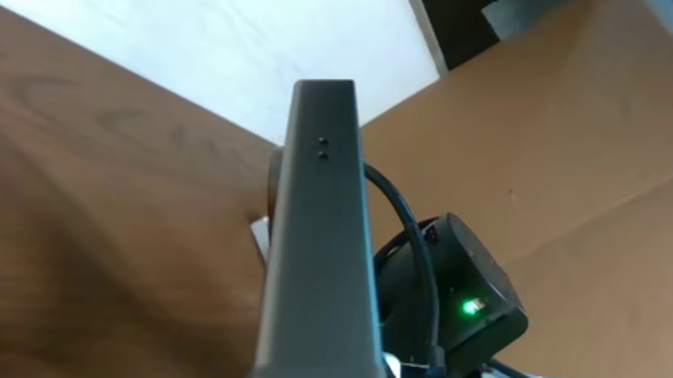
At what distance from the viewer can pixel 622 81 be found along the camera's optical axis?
99.5 cm

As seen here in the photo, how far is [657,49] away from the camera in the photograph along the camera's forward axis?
0.98 m

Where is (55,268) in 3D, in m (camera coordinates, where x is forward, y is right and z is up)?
(0.409, -0.220, -0.063)

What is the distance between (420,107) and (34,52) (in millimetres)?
781

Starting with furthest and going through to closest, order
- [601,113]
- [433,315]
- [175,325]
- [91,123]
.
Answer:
[601,113] > [91,123] > [175,325] > [433,315]

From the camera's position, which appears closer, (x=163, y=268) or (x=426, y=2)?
(x=163, y=268)

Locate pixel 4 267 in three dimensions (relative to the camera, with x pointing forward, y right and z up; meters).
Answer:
(0.367, -0.234, -0.055)

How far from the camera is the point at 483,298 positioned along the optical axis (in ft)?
0.79

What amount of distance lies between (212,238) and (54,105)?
238 mm

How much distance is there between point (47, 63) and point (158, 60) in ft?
0.58

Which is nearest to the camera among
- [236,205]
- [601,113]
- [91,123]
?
[91,123]

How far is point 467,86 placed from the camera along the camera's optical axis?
1.10 meters

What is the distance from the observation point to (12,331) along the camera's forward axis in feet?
1.14

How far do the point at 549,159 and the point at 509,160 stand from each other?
0.07 m

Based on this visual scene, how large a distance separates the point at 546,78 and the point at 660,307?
0.47 metres

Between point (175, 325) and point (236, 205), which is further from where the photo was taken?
point (236, 205)

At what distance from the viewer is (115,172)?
54.2cm

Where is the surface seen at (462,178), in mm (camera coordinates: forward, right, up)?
(1073, 257, 21)

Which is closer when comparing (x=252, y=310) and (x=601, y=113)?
(x=252, y=310)

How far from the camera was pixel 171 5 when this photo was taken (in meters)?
0.62

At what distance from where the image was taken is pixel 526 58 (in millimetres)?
1068

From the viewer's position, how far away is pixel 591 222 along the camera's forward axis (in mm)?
982

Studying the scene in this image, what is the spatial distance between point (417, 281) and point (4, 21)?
485 millimetres
